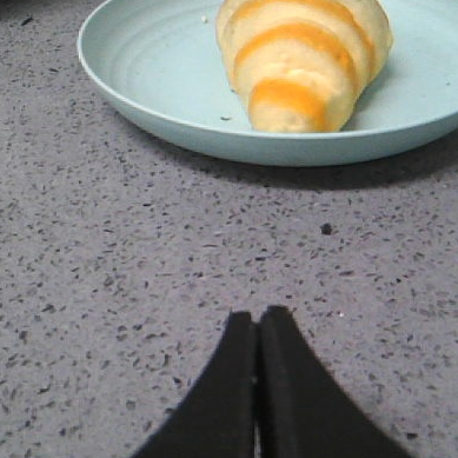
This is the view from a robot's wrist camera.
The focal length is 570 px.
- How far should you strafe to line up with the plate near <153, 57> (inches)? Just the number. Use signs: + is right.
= -2.1
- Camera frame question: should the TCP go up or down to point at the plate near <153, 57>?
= up
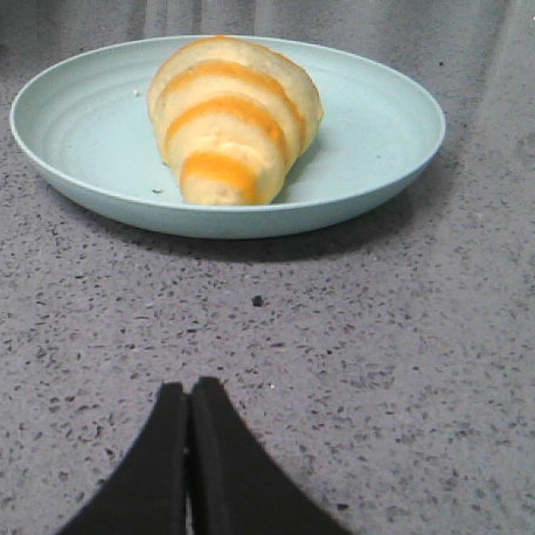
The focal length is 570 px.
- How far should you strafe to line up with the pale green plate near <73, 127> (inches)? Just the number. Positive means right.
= -2.4
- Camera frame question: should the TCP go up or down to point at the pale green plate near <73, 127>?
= up
